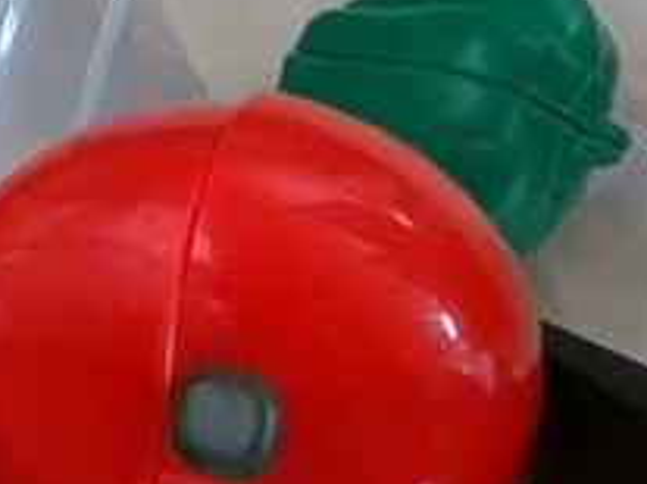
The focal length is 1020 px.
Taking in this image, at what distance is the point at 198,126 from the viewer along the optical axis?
9.1 centimetres

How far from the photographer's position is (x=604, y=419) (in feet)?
0.300

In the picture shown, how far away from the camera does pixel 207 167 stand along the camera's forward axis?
0.087 m

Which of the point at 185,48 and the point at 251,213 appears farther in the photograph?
the point at 185,48

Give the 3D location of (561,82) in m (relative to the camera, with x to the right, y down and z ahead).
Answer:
(0.036, -0.025, 0.165)

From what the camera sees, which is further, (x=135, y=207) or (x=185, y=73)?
(x=185, y=73)

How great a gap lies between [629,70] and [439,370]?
0.137 m

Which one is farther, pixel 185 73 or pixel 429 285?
pixel 185 73

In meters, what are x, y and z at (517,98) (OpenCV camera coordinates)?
(0.029, -0.022, 0.163)

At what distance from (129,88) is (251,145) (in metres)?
0.134

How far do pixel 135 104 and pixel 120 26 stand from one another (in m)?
0.020

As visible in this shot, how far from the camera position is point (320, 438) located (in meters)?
0.083

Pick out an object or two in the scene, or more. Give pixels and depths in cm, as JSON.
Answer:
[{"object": "green toy pepper", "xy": [457, 88], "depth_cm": 16.3}, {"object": "red toy tomato", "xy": [226, 419], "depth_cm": 8.1}]

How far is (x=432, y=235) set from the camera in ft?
0.291

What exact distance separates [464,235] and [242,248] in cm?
2.0

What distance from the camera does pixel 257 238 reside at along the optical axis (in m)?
0.085

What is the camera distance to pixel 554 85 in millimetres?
164

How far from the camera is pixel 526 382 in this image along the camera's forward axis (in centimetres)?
9.1
